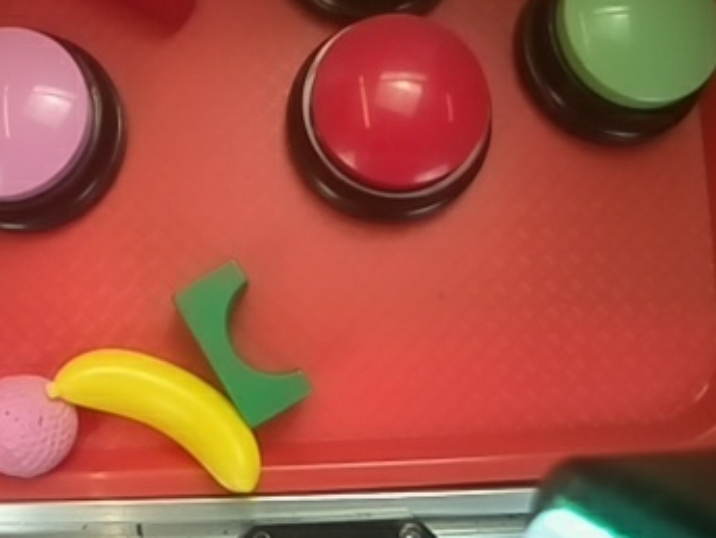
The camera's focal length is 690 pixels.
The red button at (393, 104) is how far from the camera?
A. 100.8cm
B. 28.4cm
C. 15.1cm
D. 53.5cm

B.

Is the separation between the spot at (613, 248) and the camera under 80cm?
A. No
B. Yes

B.

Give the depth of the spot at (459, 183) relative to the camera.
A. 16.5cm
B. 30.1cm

B.

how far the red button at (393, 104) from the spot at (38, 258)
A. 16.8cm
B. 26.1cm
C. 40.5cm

A.

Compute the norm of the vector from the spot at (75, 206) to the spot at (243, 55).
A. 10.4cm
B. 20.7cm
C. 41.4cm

A.

